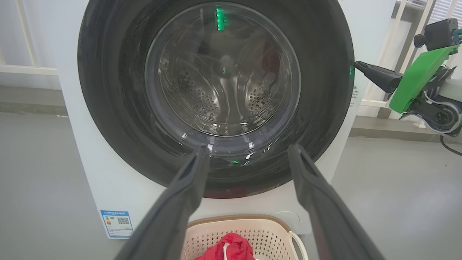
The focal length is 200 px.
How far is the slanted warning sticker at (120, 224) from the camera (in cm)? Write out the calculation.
Actual size ≈ 7.1 cm
Edges: (104, 224), (131, 224)
Apparent size = 131 - 104 = 27 px
Distance = focal length × actual size / apparent size = 200 × 7.1 / 27 = 52.6 cm
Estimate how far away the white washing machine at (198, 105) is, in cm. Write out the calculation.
Actual size ≈ 59.7 cm
Edges: (67, 105), (358, 105)
Apparent size = 358 - 67 = 291 px
Distance = focal length × actual size / apparent size = 200 × 59.7 / 291 = 41.0 cm
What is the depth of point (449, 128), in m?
0.238
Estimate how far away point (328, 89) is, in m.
0.381
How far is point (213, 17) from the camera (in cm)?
34.2
